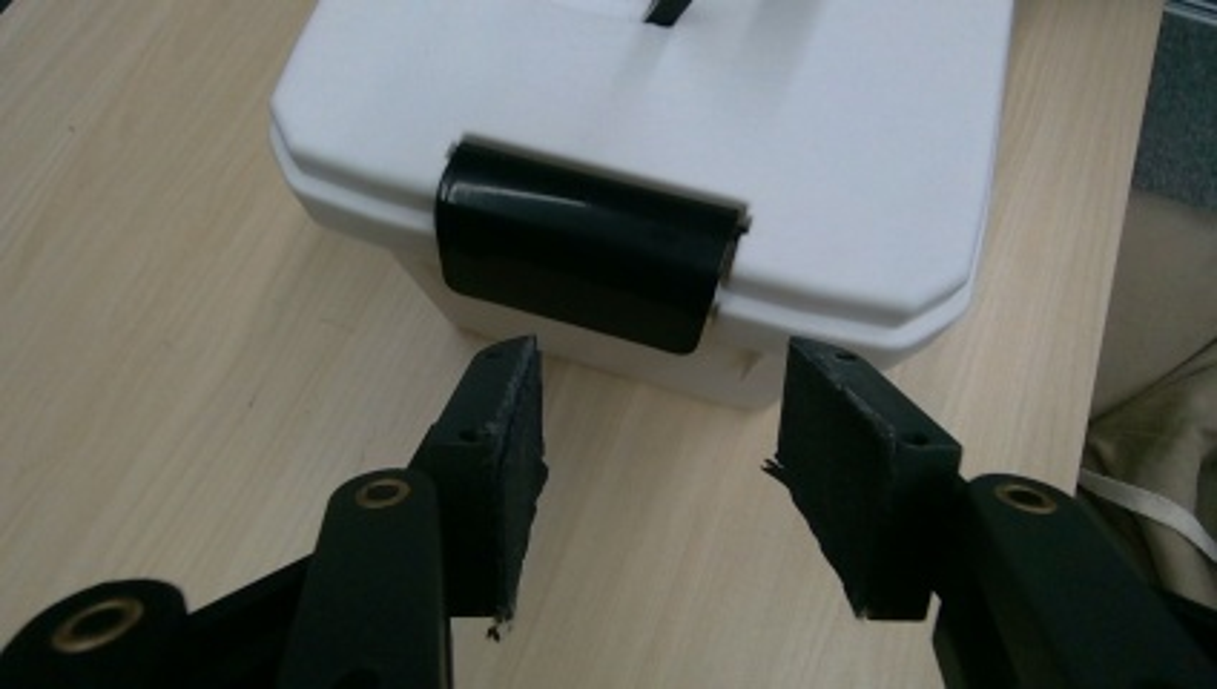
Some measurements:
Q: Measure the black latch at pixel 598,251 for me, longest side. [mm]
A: close to 66 millimetres
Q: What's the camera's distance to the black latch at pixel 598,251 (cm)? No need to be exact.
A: It's about 14 centimetres away.
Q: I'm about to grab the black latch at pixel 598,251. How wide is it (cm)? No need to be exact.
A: Around 4 centimetres, I'd say.
